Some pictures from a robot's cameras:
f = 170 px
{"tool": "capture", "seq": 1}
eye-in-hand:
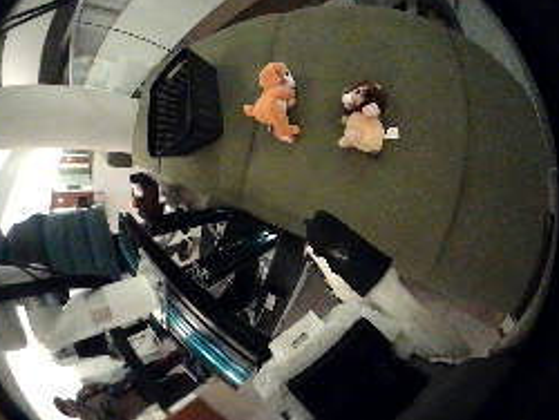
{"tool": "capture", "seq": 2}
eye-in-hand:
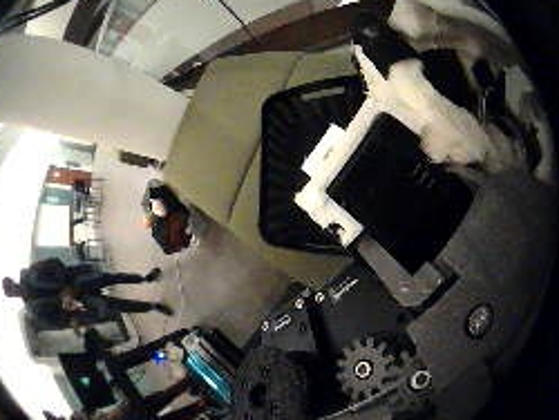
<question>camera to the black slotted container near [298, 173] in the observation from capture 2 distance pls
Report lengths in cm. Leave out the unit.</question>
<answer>48.9</answer>
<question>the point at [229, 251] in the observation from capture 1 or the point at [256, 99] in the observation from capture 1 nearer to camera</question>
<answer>point at [229, 251] in the observation from capture 1</answer>
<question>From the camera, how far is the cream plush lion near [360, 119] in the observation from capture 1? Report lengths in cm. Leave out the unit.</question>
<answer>27.5</answer>
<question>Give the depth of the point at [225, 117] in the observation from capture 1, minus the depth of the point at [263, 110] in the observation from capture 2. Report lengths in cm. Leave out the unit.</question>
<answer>12.3</answer>
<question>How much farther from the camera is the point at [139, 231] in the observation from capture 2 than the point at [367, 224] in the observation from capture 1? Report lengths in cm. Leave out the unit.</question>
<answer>144.1</answer>
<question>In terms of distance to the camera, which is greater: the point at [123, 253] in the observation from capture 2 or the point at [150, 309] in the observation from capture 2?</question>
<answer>point at [123, 253] in the observation from capture 2</answer>
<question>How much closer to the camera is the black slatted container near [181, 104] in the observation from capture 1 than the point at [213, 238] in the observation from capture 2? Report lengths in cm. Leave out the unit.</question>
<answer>64.7</answer>
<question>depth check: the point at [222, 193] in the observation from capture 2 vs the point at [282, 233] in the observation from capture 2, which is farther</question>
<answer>point at [222, 193] in the observation from capture 2</answer>
